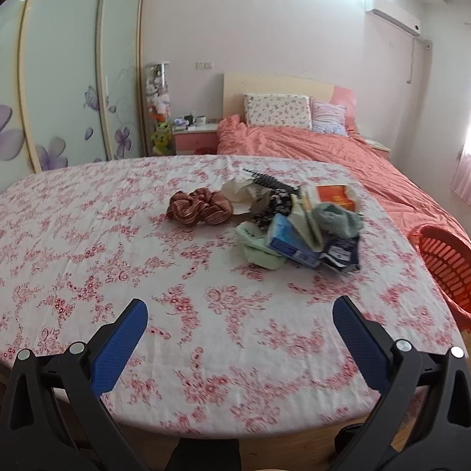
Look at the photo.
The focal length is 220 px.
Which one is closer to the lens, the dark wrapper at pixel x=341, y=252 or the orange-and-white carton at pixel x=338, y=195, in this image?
Pretty sure it's the dark wrapper.
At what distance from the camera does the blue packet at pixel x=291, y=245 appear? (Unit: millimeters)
Looks like 259 mm.
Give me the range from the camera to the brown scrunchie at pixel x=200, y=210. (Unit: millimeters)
Maybe 318 mm.
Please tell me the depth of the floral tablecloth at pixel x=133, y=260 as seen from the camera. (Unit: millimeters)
Its depth is about 270 mm.
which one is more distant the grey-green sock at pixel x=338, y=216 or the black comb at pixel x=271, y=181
That's the black comb.
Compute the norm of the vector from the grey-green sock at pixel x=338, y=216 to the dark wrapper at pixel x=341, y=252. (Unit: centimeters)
approx 4.8 cm
